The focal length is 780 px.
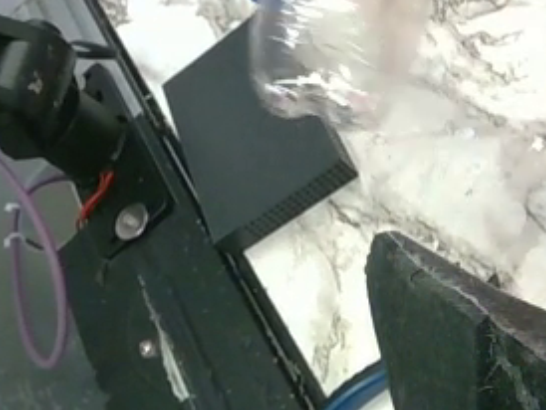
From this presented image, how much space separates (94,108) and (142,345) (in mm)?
185

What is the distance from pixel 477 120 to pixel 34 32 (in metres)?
0.297

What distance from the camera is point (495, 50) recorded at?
1.579 ft

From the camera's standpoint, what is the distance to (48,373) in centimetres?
57.1

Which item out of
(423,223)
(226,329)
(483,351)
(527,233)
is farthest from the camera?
(226,329)

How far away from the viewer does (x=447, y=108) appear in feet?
1.584

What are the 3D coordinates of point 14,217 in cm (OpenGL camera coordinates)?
(-22.7, -1.2, -66.8)

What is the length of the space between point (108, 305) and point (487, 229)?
10.74 inches

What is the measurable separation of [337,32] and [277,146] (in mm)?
213

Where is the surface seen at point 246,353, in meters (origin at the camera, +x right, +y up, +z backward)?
(-0.018, -0.091, -0.491)

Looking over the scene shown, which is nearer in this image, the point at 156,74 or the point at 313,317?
the point at 313,317

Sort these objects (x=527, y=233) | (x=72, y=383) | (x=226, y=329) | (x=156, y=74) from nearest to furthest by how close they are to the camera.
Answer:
(x=527, y=233) → (x=226, y=329) → (x=72, y=383) → (x=156, y=74)

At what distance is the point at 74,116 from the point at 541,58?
0.319m

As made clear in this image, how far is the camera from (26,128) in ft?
1.720

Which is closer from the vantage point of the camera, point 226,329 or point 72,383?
point 226,329

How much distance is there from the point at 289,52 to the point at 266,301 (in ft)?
0.745

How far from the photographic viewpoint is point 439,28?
51.1 cm

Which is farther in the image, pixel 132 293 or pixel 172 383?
pixel 132 293

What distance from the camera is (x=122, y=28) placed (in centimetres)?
70.5

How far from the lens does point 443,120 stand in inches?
18.95

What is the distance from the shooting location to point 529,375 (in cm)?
8.8

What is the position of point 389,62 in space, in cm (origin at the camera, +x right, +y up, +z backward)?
(4.5, 5.6, -31.2)

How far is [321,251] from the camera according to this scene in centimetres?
49.0
